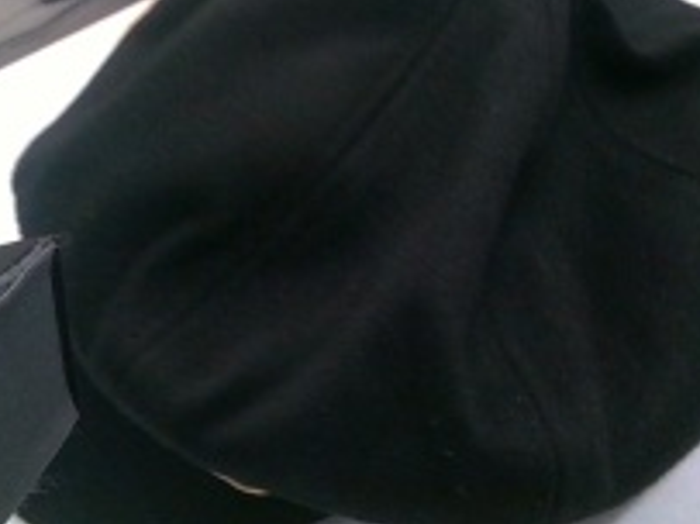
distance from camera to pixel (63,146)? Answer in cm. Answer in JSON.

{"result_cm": 18.1}

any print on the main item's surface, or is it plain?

plain, with seam lines

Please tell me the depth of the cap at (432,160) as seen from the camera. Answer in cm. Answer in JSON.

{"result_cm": 16.6}

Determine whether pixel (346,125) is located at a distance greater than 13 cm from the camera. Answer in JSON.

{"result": true}

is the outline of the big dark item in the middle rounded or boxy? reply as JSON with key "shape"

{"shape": "rounded"}

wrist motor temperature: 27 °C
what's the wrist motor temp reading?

27 °C

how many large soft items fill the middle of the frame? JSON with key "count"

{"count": 1}

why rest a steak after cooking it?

so it keeps its juices

